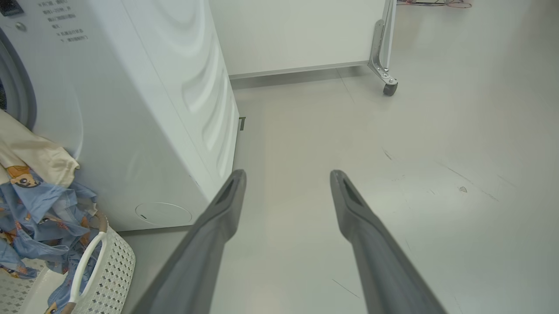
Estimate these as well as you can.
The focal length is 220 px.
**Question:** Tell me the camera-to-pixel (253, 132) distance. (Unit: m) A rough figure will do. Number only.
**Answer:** 0.79

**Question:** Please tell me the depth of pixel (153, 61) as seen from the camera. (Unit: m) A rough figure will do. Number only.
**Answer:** 0.28

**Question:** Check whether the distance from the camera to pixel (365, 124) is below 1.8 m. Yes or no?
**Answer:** yes

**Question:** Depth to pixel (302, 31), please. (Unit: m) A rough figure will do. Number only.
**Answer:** 0.83

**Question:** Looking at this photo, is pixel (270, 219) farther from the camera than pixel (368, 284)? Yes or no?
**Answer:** yes

